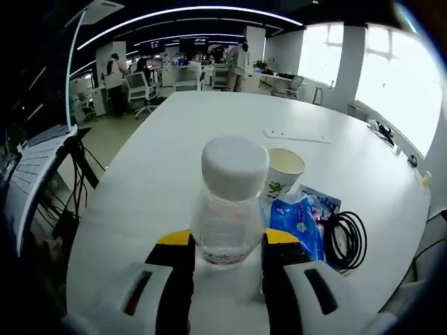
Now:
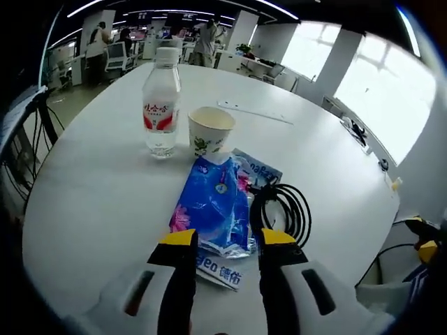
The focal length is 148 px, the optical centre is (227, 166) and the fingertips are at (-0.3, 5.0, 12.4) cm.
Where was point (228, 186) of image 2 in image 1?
[306, 224]
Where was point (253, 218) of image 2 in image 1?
[326, 246]
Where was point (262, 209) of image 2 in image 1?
[333, 238]
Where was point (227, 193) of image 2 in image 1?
[307, 231]
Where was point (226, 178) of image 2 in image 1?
[304, 216]
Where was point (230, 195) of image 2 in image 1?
[310, 232]
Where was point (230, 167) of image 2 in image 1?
[306, 206]
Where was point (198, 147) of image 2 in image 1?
[272, 190]
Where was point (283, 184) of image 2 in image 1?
[345, 211]
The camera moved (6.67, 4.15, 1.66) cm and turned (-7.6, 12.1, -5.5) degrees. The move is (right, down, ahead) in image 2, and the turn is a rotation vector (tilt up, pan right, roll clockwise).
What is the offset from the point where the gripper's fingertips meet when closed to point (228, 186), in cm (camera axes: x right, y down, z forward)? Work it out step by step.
In image 1: (306, 224)
Lens distortion: too large to triangulate
Depth by eye ≈ 19.4 cm
Right of the camera ≈ 0.0 cm
Down from the camera ≈ 2.7 cm
Offset = (right, down, depth) - fingertips = (0.0, 2.7, 19.4) - (-0.3, 5.0, 12.4) = (0.3, -2.3, 7.0) cm
Would the fingertips close on that exact spot? no
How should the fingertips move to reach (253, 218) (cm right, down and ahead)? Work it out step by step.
In image 1: (326, 246)
Lens distortion: too large to triangulate
Depth by eye ≈ 19.2 cm
Right of the camera ≈ 3.6 cm
Down from the camera ≈ 7.2 cm
Offset = (right, down, depth) - fingertips = (3.6, 7.2, 19.2) - (-0.3, 5.0, 12.4) = (3.9, 2.2, 6.8) cm
Would the fingertips close on that exact spot? no
